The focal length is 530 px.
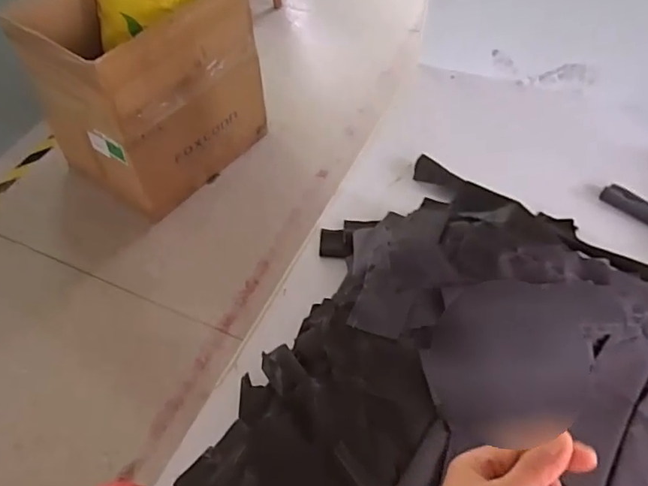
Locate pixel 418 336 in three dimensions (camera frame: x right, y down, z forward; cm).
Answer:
(9.5, 9.5, 55.3)

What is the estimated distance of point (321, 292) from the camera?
0.679 m

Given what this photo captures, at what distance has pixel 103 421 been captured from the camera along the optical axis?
1.420 m

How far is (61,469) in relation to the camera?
129.2 cm

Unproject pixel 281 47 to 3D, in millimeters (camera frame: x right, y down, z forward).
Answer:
(-199, -884, 2419)

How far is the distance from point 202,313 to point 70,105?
784mm

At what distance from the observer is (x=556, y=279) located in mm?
602

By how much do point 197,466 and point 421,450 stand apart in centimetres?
23.0

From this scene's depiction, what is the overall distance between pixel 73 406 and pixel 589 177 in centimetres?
140.2

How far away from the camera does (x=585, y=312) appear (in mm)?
587

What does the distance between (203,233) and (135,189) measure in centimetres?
28.3

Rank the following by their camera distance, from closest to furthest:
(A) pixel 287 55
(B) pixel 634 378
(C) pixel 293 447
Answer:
(C) pixel 293 447, (B) pixel 634 378, (A) pixel 287 55

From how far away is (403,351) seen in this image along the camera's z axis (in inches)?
20.72

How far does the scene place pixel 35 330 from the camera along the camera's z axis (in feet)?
5.507

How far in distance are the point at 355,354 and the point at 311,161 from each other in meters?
1.416

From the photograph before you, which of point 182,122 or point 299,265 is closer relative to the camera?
point 299,265

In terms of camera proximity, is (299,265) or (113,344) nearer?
(299,265)

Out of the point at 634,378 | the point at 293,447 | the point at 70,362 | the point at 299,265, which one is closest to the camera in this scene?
the point at 293,447

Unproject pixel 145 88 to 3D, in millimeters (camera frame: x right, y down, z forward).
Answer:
(-516, -445, 1502)

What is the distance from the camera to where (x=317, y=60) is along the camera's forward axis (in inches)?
110.82

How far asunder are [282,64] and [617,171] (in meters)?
1.848

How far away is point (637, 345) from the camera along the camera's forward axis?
59.5 cm

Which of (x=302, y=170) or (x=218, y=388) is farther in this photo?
(x=302, y=170)
